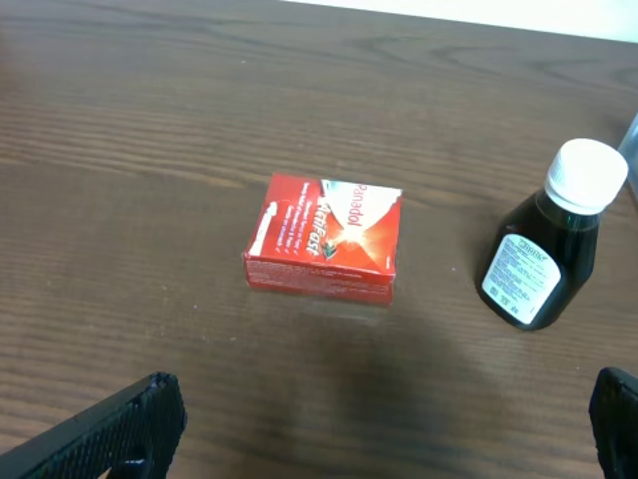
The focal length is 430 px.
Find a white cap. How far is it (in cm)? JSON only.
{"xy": [588, 173], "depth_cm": 18.3}
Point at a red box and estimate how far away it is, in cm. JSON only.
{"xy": [322, 252], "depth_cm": 24.2}
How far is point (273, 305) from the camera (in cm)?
25.2
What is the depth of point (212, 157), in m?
0.33
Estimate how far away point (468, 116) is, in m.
0.40
